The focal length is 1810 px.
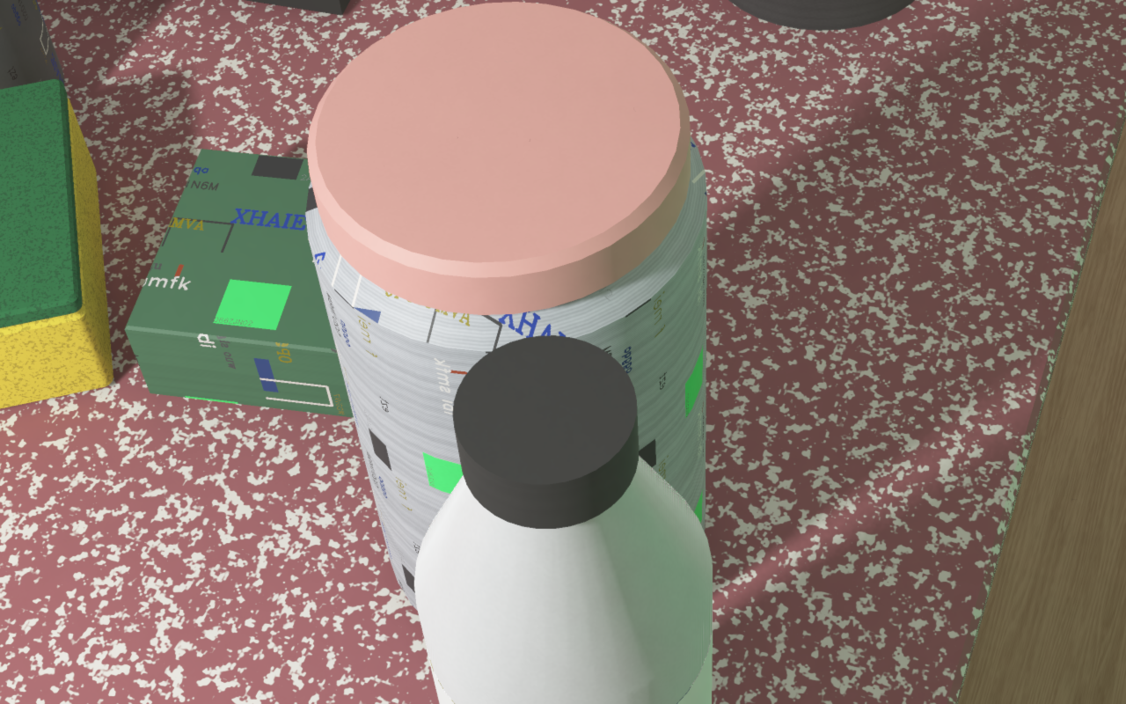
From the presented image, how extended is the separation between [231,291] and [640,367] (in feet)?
0.545

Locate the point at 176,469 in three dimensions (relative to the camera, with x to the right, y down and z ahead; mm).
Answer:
(-106, 32, 498)

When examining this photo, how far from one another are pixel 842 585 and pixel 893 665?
0.025m

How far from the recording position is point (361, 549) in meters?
0.478

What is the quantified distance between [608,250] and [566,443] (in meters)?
0.063

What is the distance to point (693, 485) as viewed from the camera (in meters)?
0.430

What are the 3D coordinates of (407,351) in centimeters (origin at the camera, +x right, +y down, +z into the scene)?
(-3.1, 0.0, 35.7)

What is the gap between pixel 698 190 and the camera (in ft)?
1.215

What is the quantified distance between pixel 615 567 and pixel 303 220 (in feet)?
0.761

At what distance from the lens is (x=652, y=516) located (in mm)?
312

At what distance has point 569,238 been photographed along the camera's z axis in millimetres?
340

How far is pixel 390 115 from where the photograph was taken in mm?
363

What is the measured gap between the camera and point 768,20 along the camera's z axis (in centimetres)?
59.5

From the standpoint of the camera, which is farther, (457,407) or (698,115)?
(698,115)

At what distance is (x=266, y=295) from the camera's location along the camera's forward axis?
1.621 feet

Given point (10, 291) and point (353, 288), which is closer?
point (353, 288)

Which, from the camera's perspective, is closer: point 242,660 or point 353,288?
point 353,288
